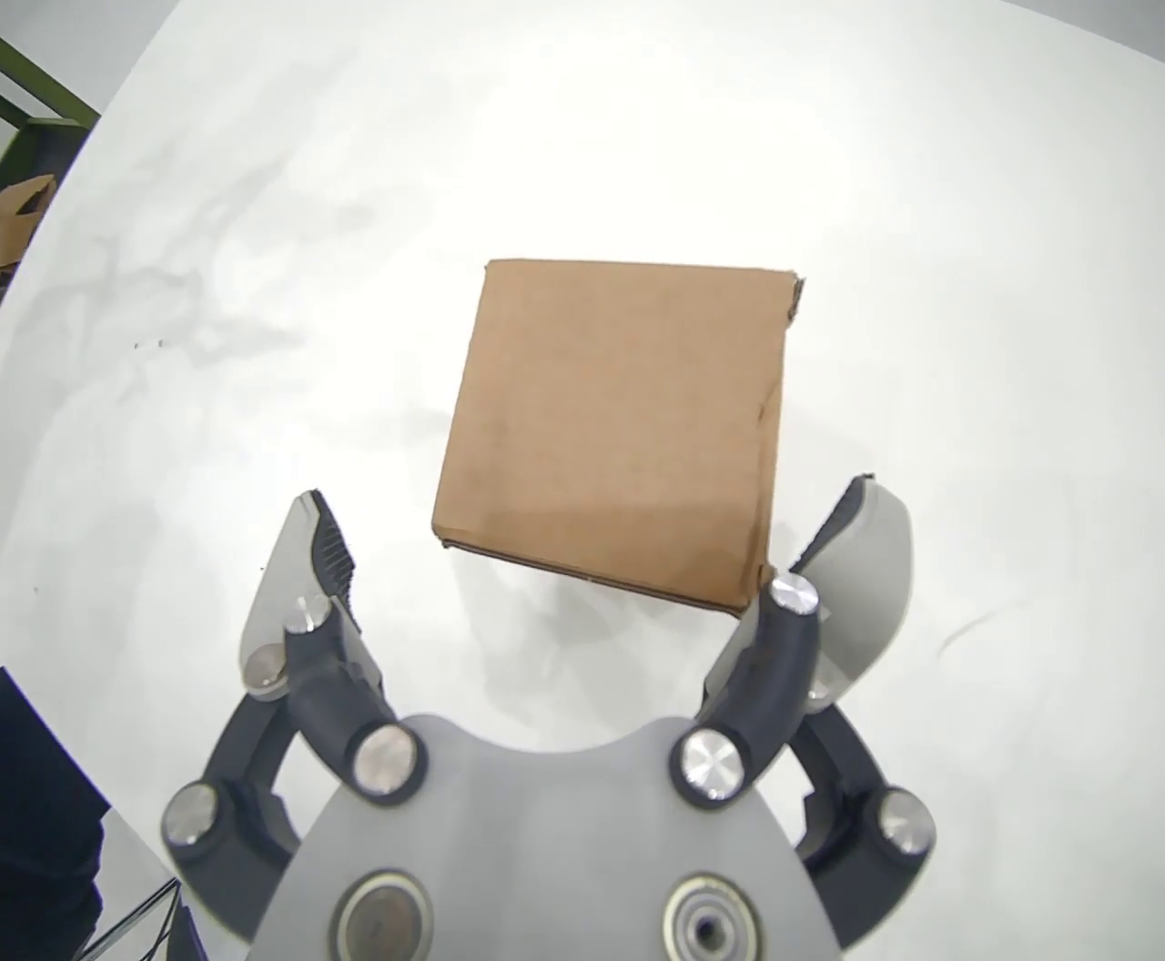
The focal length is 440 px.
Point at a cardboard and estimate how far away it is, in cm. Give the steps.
Pixel: (612, 449)
Edges: (455, 409), (776, 444)
Apparent size = sqrt((776 - 455)^2 + (444 - 409)^2) = 323 px
True size: about 7.7 cm
Depth = focal length * true size / apparent size = 440 * 7.7 / 323 = 10.5 cm
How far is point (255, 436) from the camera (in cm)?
22.8
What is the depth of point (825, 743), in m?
0.073
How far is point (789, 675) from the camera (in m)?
0.065
